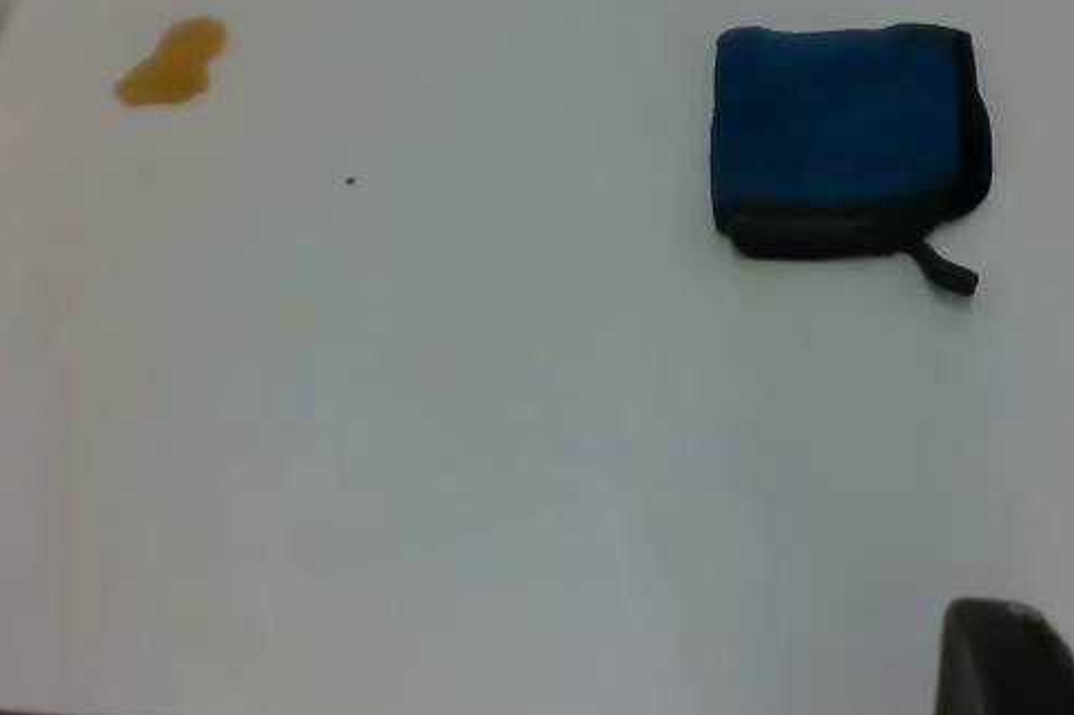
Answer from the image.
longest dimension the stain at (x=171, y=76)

approx. 5.5 centimetres

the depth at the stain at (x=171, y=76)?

approx. 63.3 centimetres

